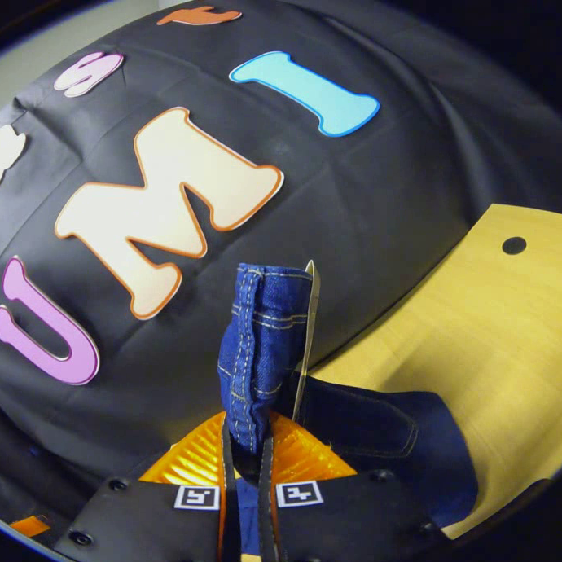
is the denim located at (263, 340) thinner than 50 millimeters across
yes
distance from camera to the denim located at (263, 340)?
9.8 centimeters
